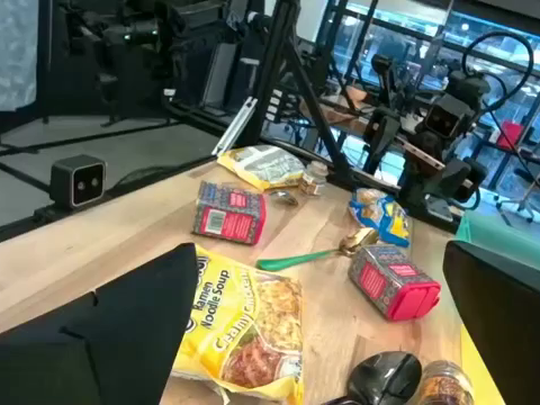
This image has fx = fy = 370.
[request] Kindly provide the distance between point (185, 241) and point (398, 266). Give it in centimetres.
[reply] Looks like 24.2 cm.
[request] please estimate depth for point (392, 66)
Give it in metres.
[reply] I'd estimate 1.558 m.
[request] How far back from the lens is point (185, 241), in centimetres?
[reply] That's 41.5 cm.
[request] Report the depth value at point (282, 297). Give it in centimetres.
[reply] Roughly 31.3 cm from the viewpoint.
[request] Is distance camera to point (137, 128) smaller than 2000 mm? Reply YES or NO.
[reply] NO
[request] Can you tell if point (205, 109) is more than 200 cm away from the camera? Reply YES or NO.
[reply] NO
